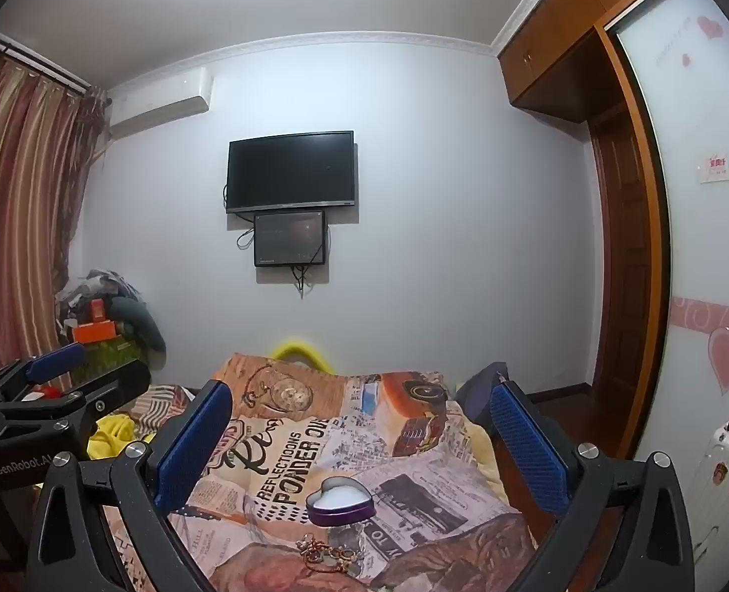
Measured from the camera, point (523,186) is 170 cm away.
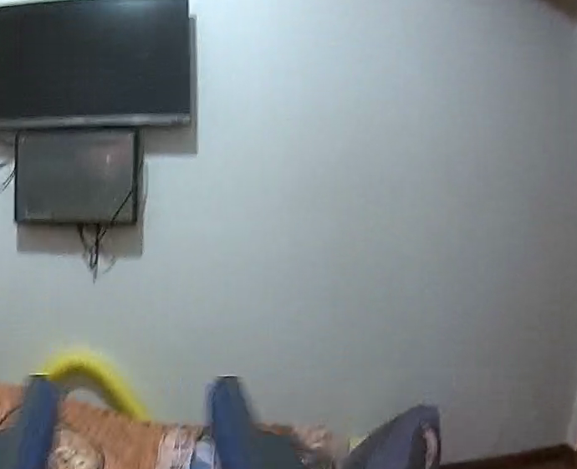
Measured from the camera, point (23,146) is 145 cm away.
